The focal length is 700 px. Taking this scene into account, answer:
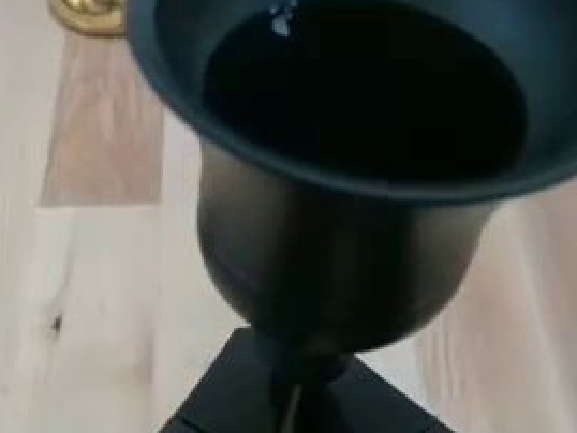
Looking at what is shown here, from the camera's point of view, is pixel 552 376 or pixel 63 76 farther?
pixel 63 76

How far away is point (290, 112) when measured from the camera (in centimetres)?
8.9

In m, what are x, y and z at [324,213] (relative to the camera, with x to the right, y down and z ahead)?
(0.003, 0.000, 0.061)

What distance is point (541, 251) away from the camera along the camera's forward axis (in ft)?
0.827

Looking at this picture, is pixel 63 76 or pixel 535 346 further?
pixel 63 76

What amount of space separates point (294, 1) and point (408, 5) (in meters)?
0.013

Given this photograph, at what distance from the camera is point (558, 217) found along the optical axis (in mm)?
261

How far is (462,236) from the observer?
0.069 meters

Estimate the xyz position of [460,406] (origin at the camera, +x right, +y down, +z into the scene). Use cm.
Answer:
(5.2, 5.9, 21.9)

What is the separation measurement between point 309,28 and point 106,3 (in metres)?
0.250

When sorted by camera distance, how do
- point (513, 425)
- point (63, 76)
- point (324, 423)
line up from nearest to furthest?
1. point (324, 423)
2. point (513, 425)
3. point (63, 76)

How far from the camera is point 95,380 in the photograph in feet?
0.711

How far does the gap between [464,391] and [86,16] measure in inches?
8.67

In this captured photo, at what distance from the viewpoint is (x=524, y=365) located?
227 mm

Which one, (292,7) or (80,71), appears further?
(80,71)

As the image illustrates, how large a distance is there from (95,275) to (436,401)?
12.0 centimetres

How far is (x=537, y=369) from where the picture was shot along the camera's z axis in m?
0.227

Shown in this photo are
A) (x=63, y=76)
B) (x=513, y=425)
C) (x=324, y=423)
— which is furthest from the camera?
(x=63, y=76)

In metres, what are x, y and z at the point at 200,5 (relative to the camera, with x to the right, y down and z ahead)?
(-0.009, -0.022, 0.073)

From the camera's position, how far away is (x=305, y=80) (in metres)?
0.087

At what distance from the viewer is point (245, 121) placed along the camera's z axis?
8.6 cm

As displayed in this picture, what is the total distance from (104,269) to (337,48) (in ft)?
0.572
